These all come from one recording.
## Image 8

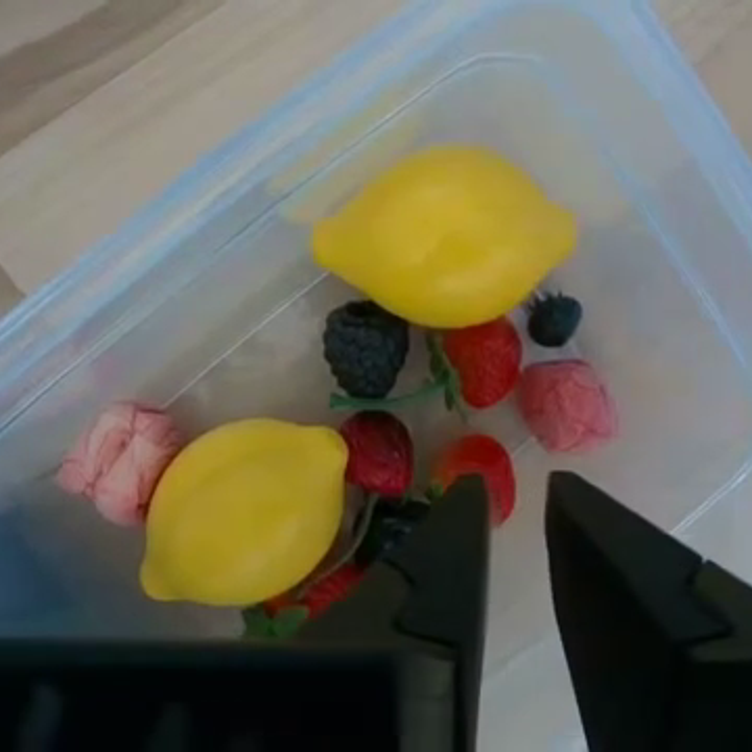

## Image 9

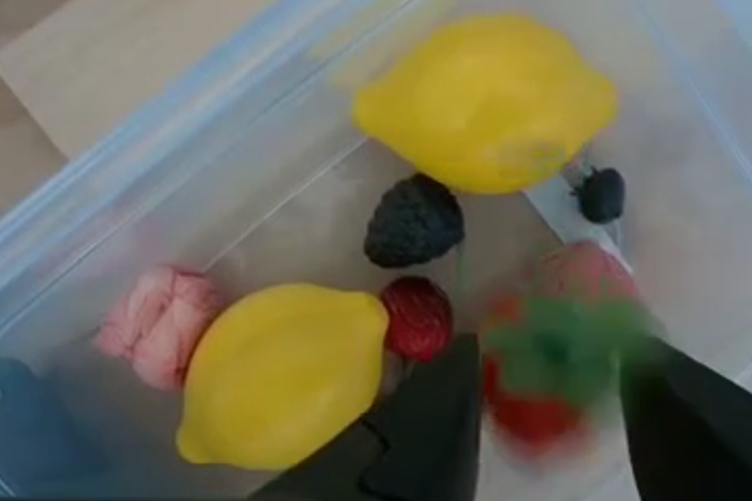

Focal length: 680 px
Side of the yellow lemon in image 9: right.
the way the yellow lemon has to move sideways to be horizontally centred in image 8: right.
